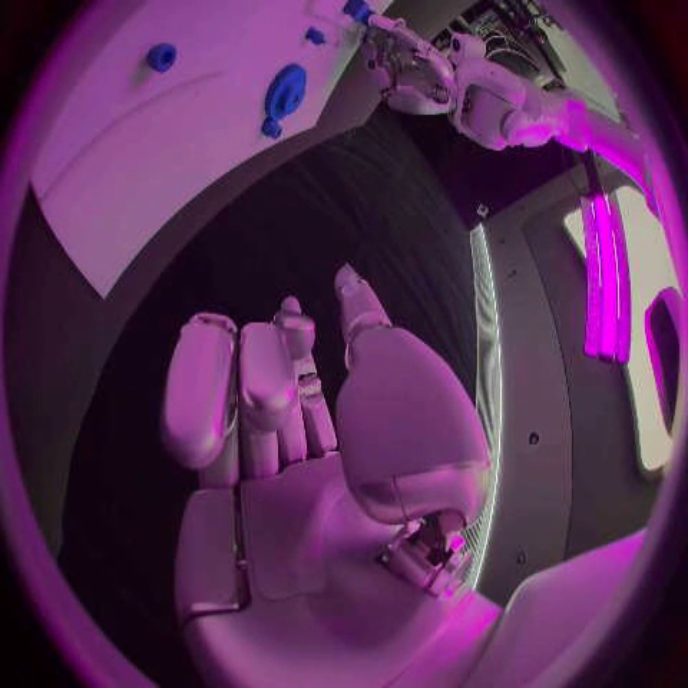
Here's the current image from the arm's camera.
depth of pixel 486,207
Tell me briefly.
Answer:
2.20 m.
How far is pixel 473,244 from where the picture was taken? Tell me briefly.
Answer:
Estimated at 2.48 m.
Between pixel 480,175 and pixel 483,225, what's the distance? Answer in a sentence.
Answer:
It's about 0.66 m.
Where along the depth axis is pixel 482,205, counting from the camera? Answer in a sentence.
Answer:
That's 2.22 m.
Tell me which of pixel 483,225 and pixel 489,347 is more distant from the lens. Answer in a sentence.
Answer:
Pixel 483,225 is further away.
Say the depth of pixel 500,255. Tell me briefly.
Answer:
Estimated at 1.91 m.
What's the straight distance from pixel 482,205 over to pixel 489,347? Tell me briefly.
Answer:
1.91 m
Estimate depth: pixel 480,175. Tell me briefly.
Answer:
Estimated at 1.93 m.
